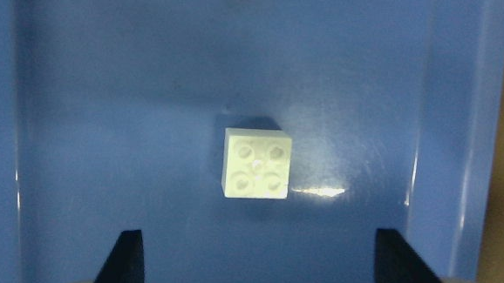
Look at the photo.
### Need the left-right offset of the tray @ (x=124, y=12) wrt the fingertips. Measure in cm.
left by 7.4

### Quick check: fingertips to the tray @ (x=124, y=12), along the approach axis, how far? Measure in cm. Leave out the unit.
8.5

